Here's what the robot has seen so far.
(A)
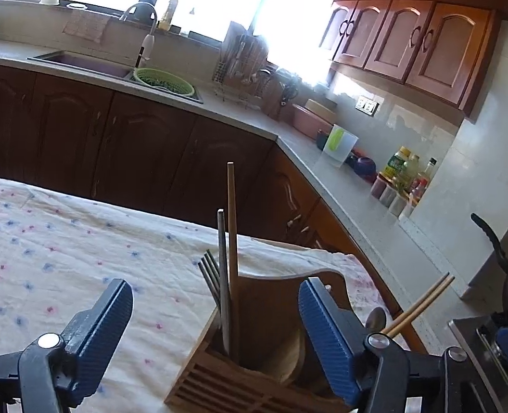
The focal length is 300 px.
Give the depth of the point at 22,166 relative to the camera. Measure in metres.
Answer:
Approx. 1.024 m
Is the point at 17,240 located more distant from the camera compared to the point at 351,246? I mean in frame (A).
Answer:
No
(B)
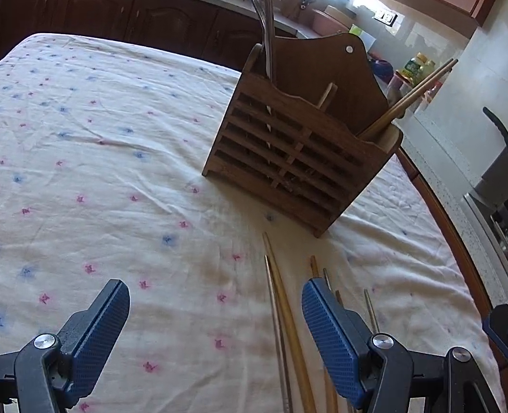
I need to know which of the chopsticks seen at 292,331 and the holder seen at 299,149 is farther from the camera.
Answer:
The holder
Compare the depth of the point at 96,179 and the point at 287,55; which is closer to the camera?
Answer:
The point at 96,179
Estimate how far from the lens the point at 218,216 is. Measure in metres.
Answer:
Approx. 0.263 m
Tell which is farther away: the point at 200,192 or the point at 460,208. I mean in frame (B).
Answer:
The point at 460,208
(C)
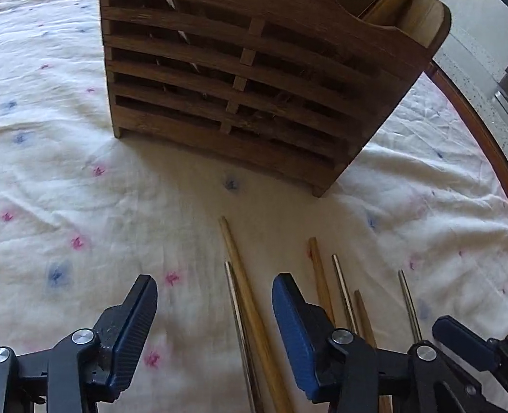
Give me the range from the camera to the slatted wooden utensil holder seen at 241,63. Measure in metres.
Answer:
Approx. 0.120 m
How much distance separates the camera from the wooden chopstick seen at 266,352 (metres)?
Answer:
Approx. 0.130 m
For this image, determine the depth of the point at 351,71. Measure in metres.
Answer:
Approx. 0.116 m
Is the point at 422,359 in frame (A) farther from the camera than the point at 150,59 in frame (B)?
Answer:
No
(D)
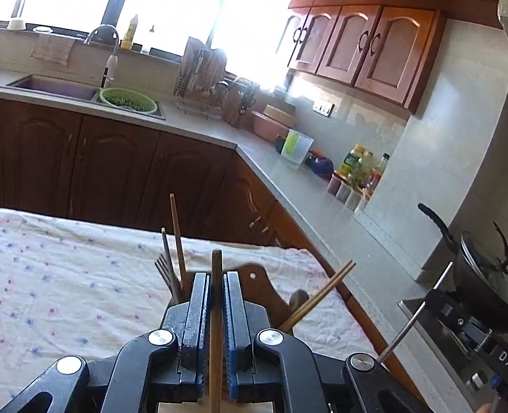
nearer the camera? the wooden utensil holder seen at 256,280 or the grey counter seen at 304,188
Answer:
The wooden utensil holder
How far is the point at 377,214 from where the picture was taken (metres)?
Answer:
Approx. 1.025 m
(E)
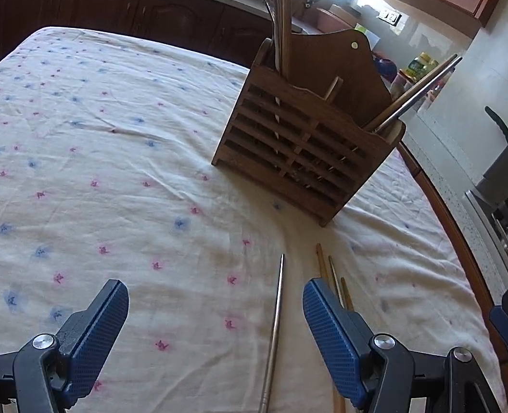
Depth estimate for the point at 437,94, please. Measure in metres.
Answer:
Approx. 0.918 m
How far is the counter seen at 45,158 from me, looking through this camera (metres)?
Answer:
Approx. 0.205 m
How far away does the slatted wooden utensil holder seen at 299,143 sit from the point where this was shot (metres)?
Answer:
Approx. 0.268 m
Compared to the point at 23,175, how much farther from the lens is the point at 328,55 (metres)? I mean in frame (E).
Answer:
Approx. 0.081 m
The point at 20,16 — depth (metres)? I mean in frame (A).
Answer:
Approx. 1.033 m
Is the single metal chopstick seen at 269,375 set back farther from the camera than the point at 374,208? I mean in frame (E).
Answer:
No
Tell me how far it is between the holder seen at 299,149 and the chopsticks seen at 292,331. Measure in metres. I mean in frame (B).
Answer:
Approx. 0.151 m
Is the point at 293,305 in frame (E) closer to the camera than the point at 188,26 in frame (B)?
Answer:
Yes
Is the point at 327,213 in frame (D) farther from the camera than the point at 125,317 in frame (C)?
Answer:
Yes
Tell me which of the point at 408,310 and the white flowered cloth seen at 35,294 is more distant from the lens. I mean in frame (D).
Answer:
The point at 408,310
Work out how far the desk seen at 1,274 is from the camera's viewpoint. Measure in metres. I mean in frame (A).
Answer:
Approx. 0.247 m
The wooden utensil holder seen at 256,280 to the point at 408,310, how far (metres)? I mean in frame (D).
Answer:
Approx. 0.504 m
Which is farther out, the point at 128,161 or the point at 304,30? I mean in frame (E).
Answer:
The point at 304,30
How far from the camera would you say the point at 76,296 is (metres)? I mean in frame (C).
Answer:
Approx. 0.115 m
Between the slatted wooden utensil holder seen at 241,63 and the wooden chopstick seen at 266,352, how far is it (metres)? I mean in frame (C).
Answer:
Approx. 0.132 m
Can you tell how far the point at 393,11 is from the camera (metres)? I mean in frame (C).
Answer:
Approx. 0.116 m
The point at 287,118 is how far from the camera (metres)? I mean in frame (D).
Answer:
Approx. 1.774 m
